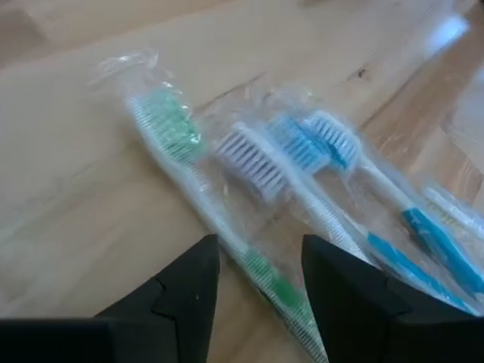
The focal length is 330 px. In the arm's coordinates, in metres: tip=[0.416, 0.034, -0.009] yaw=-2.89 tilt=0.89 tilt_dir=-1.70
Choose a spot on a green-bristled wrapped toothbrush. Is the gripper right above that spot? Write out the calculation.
Green-bristled wrapped toothbrush: at (199, 198)
Going straight down, the gripper lands at: (262, 242)
Gap right in the picture ≈ -0.024 m
Gap up in the picture ≈ 0.012 m
Picture right, in the arm's axes = (cos(yaw), sin(yaw)) = (cos(-2.89), sin(-2.89)) = (-0.969, -0.249)
Picture up, in the arm's axes = (-sin(yaw), cos(yaw)) = (0.249, -0.969)
Move = gap right × picture right + gap up × picture up = -0.024 × (-0.969, -0.249) + 0.012 × (0.249, -0.969) = (0.026, -0.006) m
Target = tip + move = (0.416, 0.034) + (0.026, -0.006) = (0.442, 0.028) m
Distance to move = √(0.026² + (-0.006)²) = 0.027 m
Lined up (within 0.02 m)? 0.027 ≥ 0.02, so no
